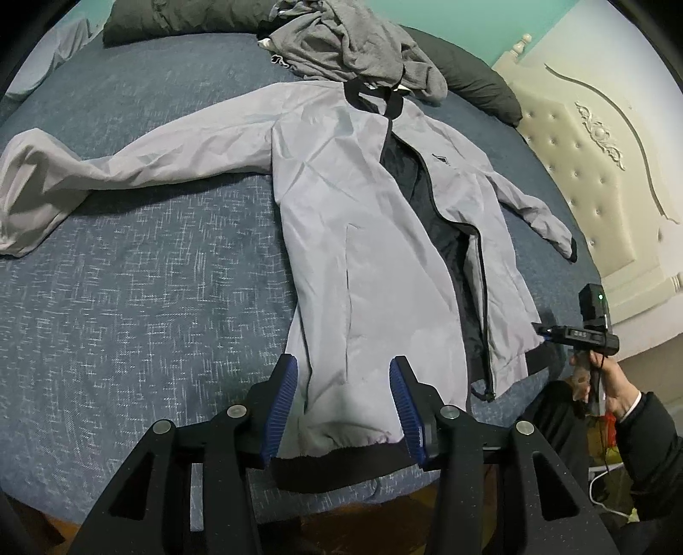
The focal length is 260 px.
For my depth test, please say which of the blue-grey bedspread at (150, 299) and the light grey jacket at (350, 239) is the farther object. The light grey jacket.
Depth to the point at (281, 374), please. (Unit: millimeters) ~100 mm.
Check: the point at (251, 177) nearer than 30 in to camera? Yes.
